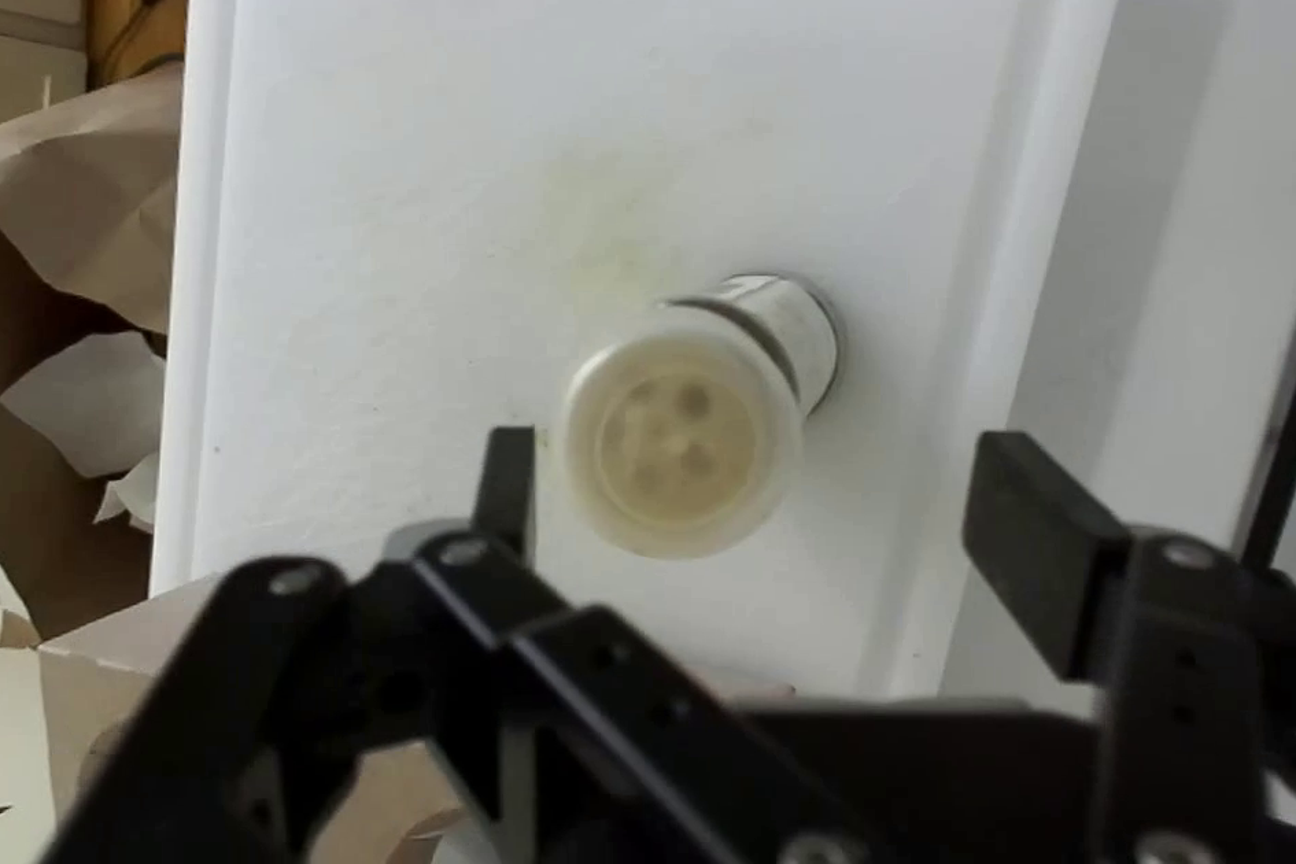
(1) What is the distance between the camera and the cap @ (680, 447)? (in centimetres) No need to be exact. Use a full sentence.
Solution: In this image, the depth of the cap @ (680, 447) is roughly 18 cm.
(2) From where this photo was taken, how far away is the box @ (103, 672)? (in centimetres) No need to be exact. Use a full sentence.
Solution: The camera is separated from the box @ (103, 672) by 30 cm.
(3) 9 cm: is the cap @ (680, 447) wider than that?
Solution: Nope.
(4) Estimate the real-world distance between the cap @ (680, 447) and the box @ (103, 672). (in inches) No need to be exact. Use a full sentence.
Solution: The box @ (103, 672) lies at a distance from the cap @ (680, 447) of about 8 in.
